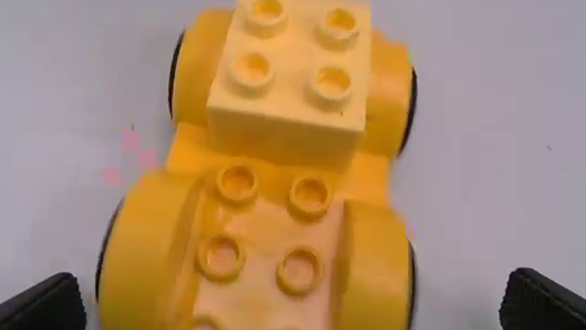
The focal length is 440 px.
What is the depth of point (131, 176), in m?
0.118
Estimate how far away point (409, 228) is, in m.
0.118
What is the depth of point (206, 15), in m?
0.107
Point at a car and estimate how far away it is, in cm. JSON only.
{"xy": [269, 290], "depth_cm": 8.5}
